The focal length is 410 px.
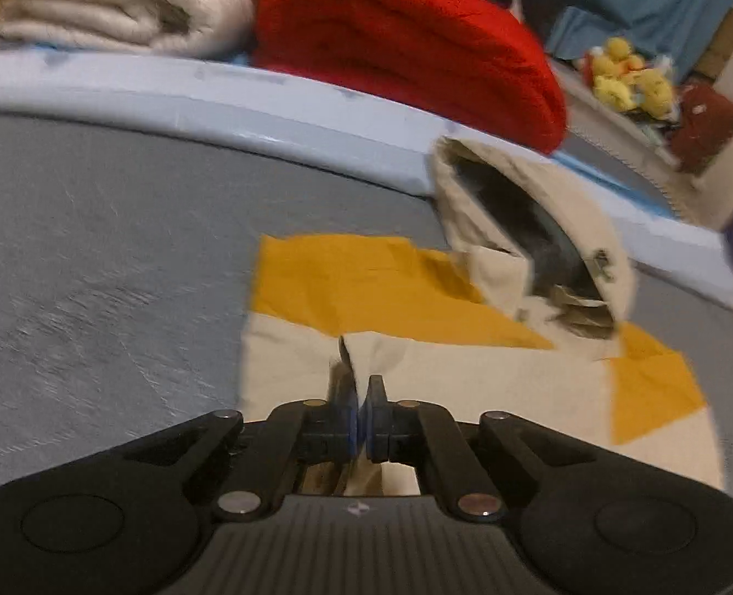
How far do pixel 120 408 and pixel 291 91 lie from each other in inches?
18.00

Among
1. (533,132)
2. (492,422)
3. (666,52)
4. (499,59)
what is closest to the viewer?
(492,422)

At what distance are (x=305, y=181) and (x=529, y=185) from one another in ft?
0.891

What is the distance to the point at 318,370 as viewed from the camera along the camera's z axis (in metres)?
0.273

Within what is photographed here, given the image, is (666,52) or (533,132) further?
(666,52)

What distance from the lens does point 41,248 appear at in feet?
0.886

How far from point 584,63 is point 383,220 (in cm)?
142.3

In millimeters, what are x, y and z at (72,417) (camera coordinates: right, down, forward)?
(-194, 81, 210)

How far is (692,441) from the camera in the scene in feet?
1.174

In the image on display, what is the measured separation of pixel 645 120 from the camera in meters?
1.144

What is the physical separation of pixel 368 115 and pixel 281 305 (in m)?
0.363

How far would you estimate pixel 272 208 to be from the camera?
40.7 centimetres

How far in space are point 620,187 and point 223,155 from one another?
938mm

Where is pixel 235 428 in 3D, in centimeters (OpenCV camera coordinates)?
(-3.1, 3.1, 8.9)

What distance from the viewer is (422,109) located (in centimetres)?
61.8

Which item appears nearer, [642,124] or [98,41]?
[98,41]

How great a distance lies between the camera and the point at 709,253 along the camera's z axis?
2.610 feet

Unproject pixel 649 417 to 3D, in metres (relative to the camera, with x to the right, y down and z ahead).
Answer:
(0.313, 0.136, 0.358)

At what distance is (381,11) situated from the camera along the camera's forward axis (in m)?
0.489

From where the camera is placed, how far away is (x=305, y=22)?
50.7cm

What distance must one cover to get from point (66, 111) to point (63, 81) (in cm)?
5.8

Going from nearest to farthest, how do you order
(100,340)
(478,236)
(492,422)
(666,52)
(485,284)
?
1. (492,422)
2. (100,340)
3. (485,284)
4. (478,236)
5. (666,52)

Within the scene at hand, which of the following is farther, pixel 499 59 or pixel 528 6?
pixel 528 6
